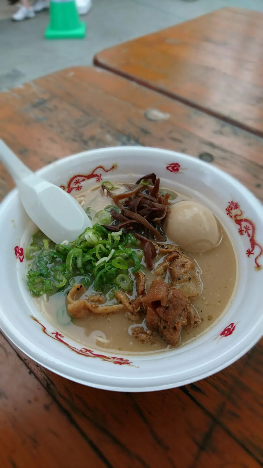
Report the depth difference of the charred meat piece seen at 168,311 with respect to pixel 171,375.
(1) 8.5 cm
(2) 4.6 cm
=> 2
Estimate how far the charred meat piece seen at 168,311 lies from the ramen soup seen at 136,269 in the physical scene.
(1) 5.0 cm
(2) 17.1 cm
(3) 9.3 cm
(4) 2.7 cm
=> 1
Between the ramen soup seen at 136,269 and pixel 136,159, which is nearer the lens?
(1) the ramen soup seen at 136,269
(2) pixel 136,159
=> 1
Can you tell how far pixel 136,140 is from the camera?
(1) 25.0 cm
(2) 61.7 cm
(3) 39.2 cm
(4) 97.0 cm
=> 3
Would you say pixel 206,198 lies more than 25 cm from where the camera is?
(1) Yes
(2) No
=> 1
